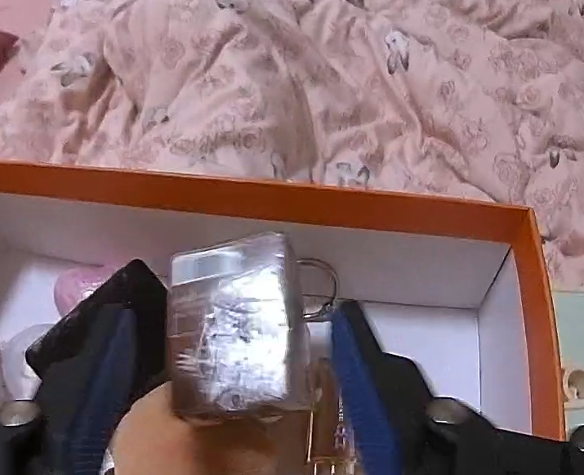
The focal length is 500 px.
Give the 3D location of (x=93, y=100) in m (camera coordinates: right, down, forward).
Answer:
(-0.283, -0.195, 0.661)

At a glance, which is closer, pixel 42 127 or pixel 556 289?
pixel 556 289

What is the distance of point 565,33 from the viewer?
688 mm

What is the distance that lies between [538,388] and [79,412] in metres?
0.12

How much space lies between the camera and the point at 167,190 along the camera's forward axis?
174 mm

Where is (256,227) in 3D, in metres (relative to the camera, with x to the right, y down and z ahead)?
(-0.013, -0.004, 0.181)

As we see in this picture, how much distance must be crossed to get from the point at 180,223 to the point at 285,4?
1.685ft

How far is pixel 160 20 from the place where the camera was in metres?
0.50

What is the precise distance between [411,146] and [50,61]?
1.689 ft

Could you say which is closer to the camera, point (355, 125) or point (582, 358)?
point (582, 358)

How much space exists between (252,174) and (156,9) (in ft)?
0.80

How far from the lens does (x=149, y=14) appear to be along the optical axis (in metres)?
0.51

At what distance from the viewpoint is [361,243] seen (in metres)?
0.18

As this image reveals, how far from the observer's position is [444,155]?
578 mm

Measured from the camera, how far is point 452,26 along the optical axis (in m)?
0.64

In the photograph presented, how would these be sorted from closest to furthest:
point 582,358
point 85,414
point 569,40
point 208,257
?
point 85,414 < point 208,257 < point 582,358 < point 569,40

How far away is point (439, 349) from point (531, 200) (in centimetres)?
39.5

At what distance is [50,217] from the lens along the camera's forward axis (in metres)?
0.20

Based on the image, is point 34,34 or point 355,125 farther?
point 34,34

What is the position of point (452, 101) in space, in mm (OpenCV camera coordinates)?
(195, -156, 563)

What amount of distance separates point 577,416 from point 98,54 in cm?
71.1

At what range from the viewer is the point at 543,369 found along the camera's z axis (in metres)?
0.13

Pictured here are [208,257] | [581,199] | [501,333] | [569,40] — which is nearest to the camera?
[208,257]
